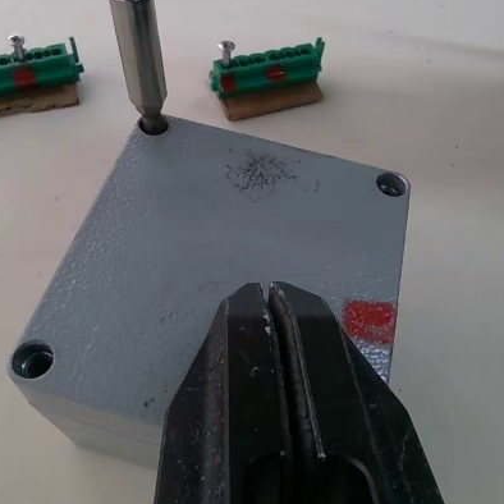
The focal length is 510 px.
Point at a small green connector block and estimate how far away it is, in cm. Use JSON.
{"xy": [283, 68], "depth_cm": 20.9}
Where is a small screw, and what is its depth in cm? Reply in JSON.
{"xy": [225, 46], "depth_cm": 19.8}
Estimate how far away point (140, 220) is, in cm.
11.6
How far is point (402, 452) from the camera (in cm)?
6.1
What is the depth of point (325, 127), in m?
0.211
